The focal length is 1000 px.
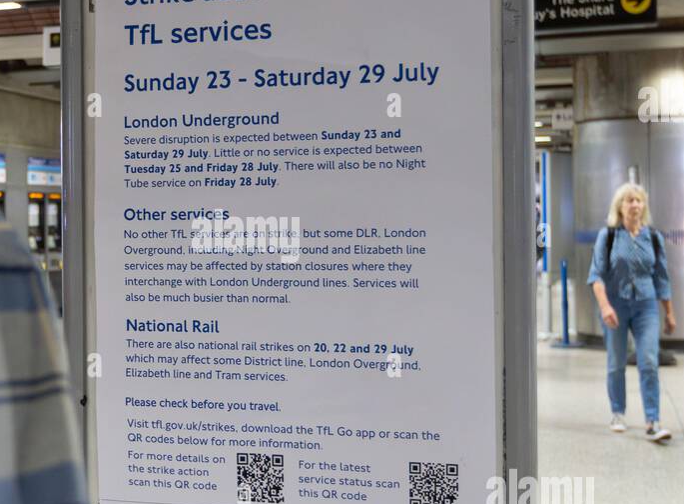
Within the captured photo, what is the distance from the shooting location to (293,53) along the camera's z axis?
2.10 m

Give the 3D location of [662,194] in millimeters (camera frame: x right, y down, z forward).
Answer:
(3805, -678, 12443)

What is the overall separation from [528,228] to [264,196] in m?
0.54

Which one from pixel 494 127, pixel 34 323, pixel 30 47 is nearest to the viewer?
pixel 34 323

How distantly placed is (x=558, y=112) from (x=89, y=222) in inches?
597

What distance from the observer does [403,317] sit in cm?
204

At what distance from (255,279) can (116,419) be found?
449 mm

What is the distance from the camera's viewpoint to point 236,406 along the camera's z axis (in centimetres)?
212

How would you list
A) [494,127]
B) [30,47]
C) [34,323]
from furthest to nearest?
[30,47] > [494,127] > [34,323]

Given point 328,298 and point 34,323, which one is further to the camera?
point 328,298

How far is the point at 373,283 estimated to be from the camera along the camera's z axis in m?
2.06

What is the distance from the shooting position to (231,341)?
2.13 m

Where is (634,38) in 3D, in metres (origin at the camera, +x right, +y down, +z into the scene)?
(3.47, -2.54, 12.47)

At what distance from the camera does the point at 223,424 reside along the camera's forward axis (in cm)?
213

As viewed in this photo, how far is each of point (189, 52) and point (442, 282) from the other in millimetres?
733

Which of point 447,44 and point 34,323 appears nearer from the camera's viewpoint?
point 34,323

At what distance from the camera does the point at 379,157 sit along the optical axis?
2.06 m

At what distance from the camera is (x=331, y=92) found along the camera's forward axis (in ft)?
6.82

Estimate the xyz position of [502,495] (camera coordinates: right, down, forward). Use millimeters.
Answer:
(313, 478, 1994)

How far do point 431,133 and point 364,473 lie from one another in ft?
2.30

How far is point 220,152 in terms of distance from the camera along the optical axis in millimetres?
2145

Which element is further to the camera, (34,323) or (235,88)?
(235,88)

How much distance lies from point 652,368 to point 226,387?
572 cm
